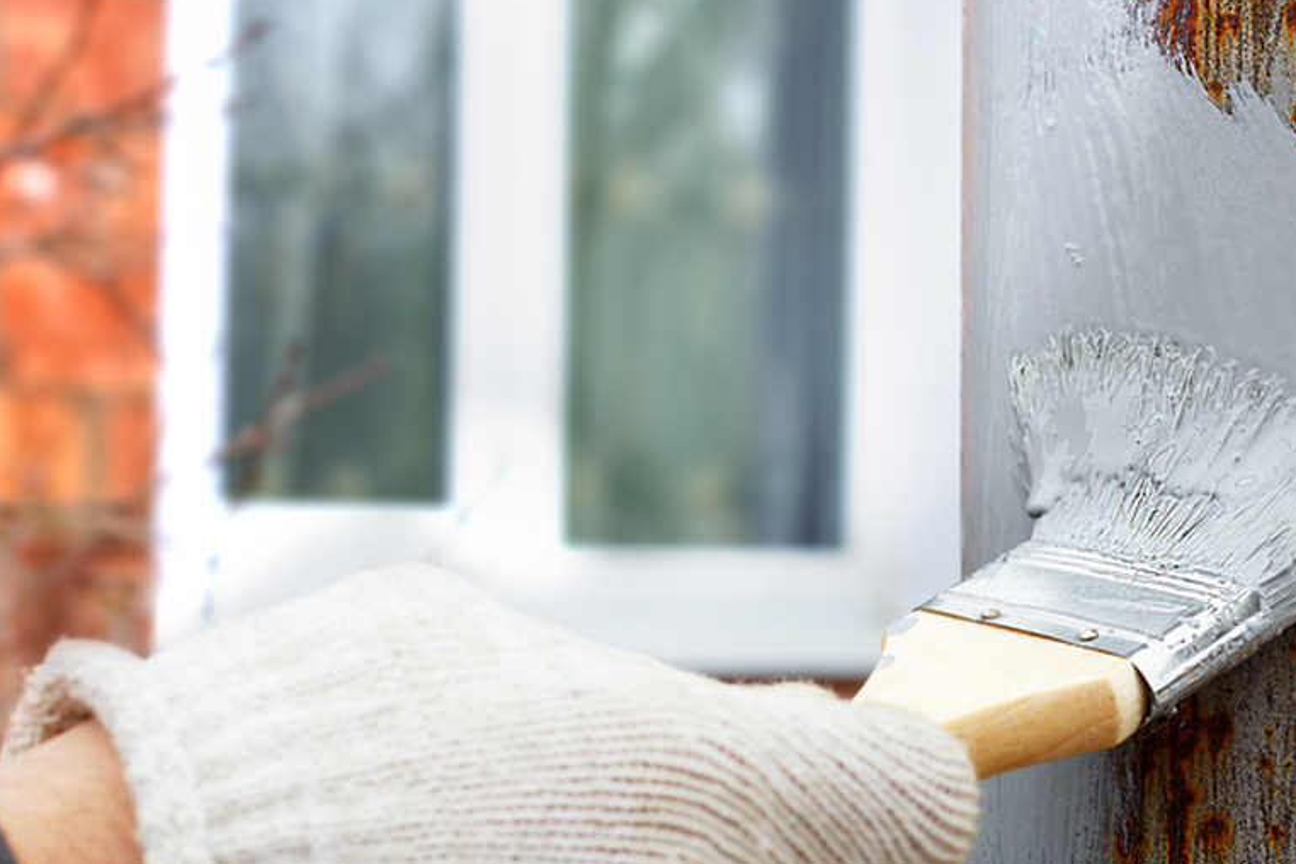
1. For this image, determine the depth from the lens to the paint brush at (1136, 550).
477 mm
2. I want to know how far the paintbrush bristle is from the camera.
481 mm
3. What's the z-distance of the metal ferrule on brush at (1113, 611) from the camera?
465 mm
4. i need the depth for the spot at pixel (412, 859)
438 mm
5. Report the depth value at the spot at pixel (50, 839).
443 mm
